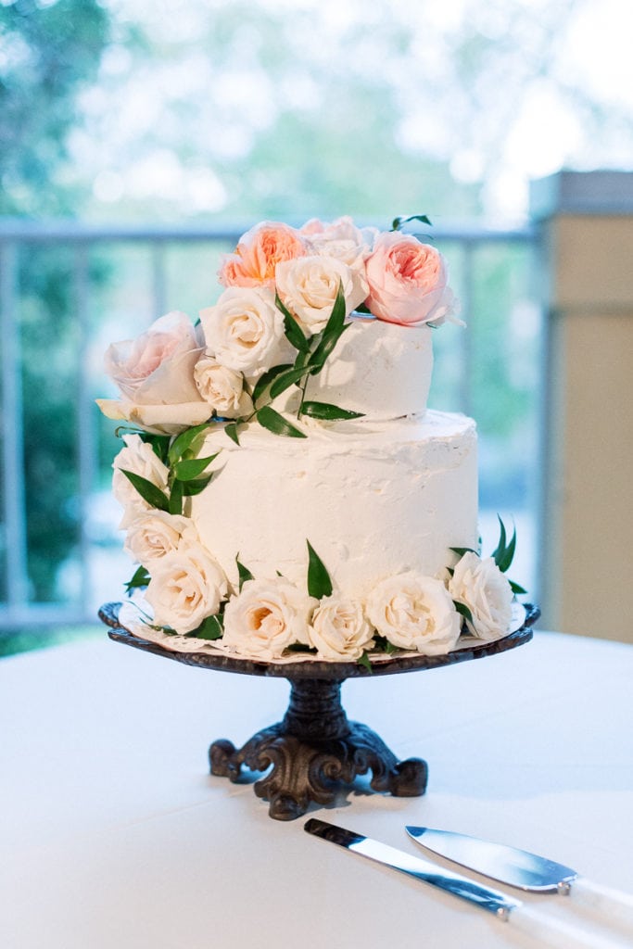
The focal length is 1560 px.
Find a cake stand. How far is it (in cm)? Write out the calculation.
Position in the image: (319, 720)
Opposite edges: (110, 637), (527, 640)
Size in the image = √((527 − 110)² + (640 − 637)²) = 417 px
True size ≈ 28.1 cm
Depth = focal length × true size ÷ size in the image = 1560 × 28.1 ÷ 417 = 105.1 cm
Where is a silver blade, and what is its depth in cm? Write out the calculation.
Position in the image: (414, 867)
Opposite edges: (307, 822), (515, 907)
Size in the image = √((515 − 307)² + (907 − 822)²) = 225 px
True size ≈ 13.4 cm
Depth = focal length × true size ÷ size in the image = 1560 × 13.4 ÷ 225 = 92.9 cm
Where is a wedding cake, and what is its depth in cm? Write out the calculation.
Position in the image: (304, 458)
Opposite edges: (277, 226), (326, 659)
Size in the image = √((326 − 277)² + (659 − 226)²) = 436 px
True size ≈ 28.7 cm
Depth = focal length × true size ÷ size in the image = 1560 × 28.7 ÷ 436 = 102.7 cm
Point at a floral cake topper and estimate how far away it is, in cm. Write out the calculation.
Position in the image: (275, 326)
Opposite edges: (105, 411), (432, 246)
Size in the image = √((432 − 105)² + (411 − 246)²) = 366 px
True size ≈ 24.2 cm
Depth = focal length × true size ÷ size in the image = 1560 × 24.2 ÷ 366 = 103.1 cm
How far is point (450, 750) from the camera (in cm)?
111.5
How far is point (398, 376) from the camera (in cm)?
106.6
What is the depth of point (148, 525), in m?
1.047
